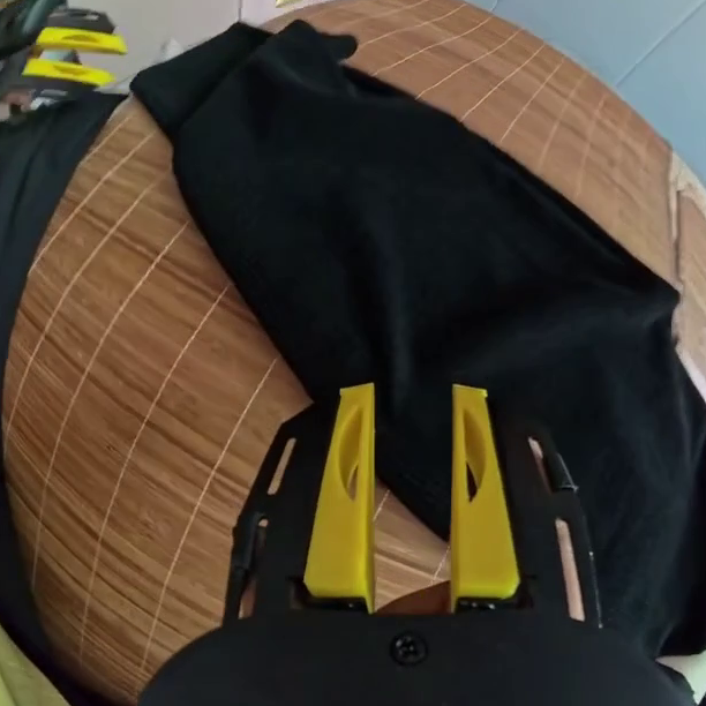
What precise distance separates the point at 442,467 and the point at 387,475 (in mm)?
48

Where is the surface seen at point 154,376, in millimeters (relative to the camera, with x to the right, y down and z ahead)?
(-179, 15, 264)

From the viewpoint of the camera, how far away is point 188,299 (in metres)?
0.28

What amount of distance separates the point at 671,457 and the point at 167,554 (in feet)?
1.88

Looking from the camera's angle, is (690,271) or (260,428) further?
(690,271)

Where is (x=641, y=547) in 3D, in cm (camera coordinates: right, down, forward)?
(33.2, 21.9, 22.5)

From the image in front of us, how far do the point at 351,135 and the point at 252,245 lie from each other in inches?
7.17

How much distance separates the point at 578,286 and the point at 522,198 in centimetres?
13.2

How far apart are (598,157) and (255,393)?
70.5cm

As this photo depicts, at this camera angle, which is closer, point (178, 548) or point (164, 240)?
point (178, 548)

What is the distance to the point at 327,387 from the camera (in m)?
0.26

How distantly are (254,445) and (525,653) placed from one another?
25.2 cm

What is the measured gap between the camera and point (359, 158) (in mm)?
330

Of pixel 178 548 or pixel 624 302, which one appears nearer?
pixel 178 548

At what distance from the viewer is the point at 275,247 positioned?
292 millimetres

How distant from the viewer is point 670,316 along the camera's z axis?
0.963 feet

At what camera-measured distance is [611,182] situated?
0.43 meters

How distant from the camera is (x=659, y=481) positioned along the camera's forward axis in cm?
24.8

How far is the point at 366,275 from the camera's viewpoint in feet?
0.95

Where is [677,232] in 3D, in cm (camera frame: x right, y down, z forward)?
(66.7, -30.3, 43.8)

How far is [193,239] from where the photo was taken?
30.1 cm
